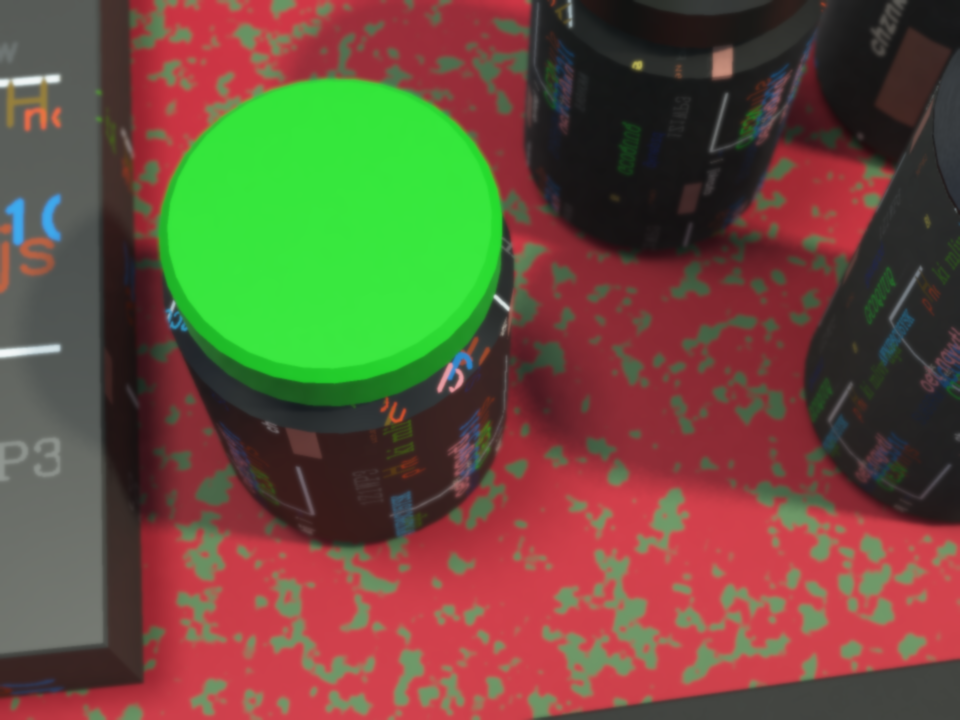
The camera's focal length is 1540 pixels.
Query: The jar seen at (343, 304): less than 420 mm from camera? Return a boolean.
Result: True
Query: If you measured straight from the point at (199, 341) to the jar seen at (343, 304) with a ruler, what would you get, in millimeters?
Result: 28 mm
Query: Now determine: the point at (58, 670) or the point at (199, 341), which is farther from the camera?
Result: The point at (58, 670)
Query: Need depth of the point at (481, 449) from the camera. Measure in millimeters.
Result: 337 mm
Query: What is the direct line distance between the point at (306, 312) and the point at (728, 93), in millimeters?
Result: 105 mm
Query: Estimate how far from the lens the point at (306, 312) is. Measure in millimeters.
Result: 274 mm
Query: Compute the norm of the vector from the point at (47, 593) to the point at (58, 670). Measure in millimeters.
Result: 21 mm
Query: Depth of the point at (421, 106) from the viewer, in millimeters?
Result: 290 mm
